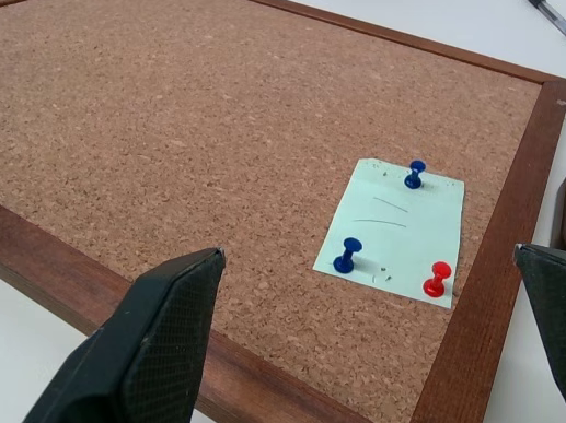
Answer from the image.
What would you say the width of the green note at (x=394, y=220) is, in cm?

5.0 centimeters wide.

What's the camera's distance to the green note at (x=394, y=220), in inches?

Close to 6.9 inches.

